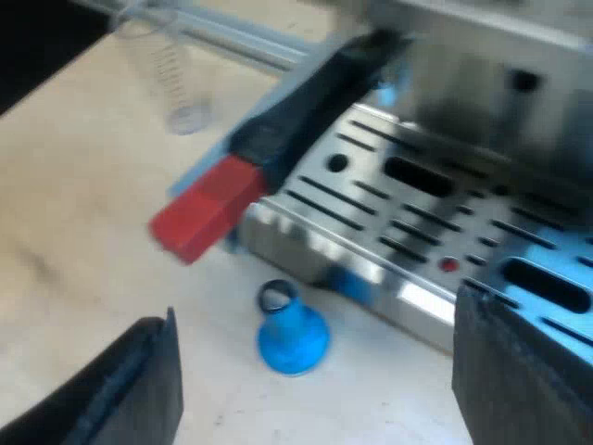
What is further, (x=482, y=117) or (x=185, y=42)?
(x=185, y=42)

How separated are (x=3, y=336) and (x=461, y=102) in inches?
14.97

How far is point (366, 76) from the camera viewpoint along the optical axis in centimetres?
26.1

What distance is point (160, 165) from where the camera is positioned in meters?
0.530

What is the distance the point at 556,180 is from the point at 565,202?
0.71 inches

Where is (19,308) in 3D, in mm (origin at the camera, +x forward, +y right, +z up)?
(454, -226, -60)

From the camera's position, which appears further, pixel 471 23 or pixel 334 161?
pixel 334 161

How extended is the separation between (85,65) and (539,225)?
1.711 ft

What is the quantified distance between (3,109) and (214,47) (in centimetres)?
23.9

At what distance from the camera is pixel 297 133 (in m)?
0.244

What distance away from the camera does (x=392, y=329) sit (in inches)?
15.55

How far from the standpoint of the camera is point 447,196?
0.387m

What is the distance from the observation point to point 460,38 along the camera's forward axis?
206mm

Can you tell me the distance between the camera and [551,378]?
0.080 meters

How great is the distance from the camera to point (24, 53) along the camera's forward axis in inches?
26.75

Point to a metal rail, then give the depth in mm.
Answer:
[242,36], 611 mm

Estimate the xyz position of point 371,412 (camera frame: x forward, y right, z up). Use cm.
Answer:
(36.5, 4.3, -11.5)
